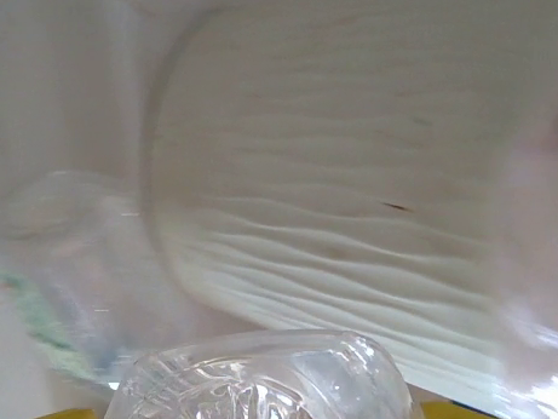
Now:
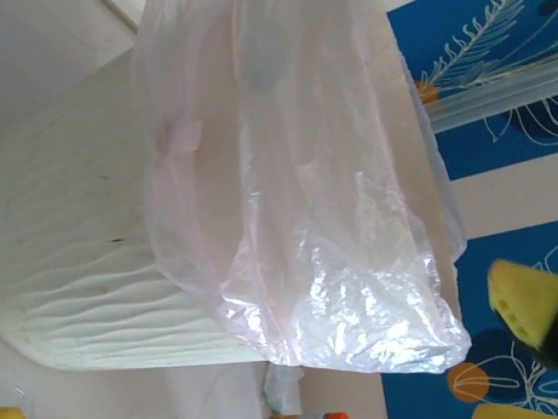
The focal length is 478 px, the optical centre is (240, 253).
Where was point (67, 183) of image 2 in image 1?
[352, 107]
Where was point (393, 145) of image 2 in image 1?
out of view
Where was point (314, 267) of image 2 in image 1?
out of view
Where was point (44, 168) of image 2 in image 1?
[321, 75]
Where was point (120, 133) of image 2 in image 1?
[474, 73]
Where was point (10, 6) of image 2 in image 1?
out of view
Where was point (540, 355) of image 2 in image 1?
out of view
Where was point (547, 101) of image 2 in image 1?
out of view
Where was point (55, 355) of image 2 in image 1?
[207, 286]
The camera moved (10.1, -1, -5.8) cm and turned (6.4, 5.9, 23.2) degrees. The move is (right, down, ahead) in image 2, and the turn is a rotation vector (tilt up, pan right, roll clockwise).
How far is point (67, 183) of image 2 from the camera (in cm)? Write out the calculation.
Same point in image 1: (352, 107)
Lens distortion: small
Corrected for the turn = (352, 107) rotated by (-6.4, -5.9, -23.2) degrees = (247, 143)
Parallax in x = 247 - 67 = 180 px
Pixels from centre = 247 - 240 = 7 px
Depth = (focal length · move right - pixels from centre · move ahead) / parallax = (478 · 10.1 - 7 · (-5.8)) / 180 = (4827.8 - (-40.6)) / 180 = 4868.4 / 180 = 27.0 cm
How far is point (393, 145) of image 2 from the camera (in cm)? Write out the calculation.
Same point in image 1: out of view, so can't triangulate
Estimated depth ≈ 41.4 cm
